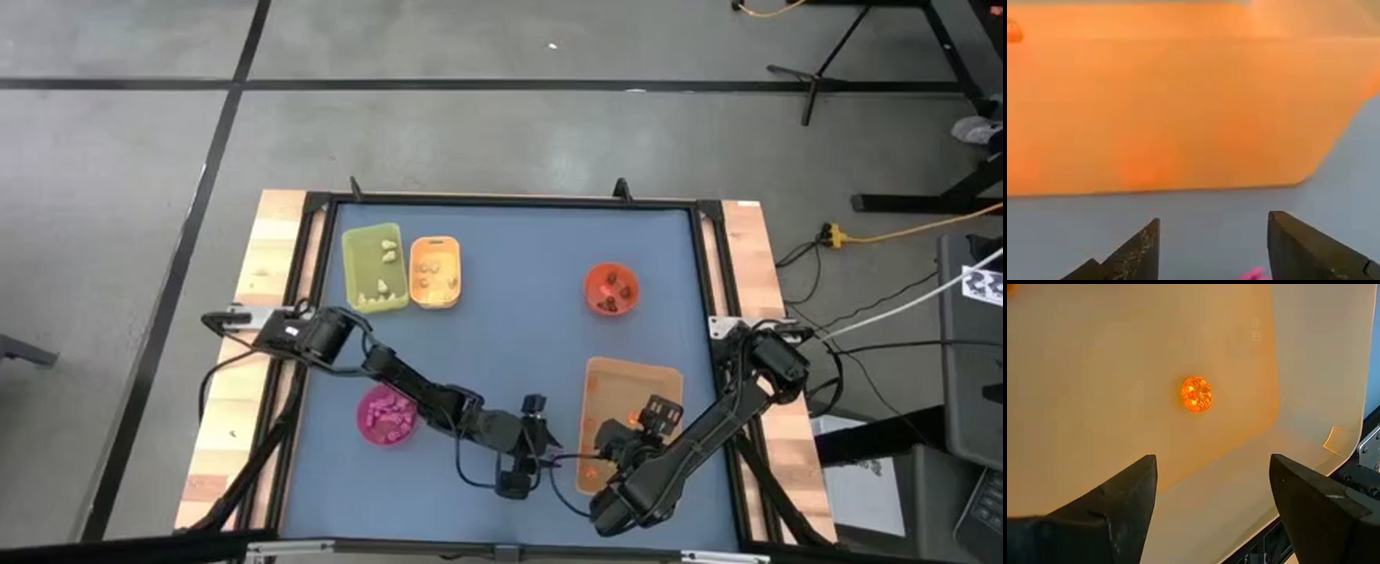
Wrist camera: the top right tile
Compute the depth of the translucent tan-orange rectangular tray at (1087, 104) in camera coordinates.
4.3 inches

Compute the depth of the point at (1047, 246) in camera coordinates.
5.0 inches

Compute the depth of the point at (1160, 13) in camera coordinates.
10.0 inches

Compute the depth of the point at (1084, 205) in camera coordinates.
5.5 inches

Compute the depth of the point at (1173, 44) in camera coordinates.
3.7 inches

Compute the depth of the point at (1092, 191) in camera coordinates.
5.6 inches

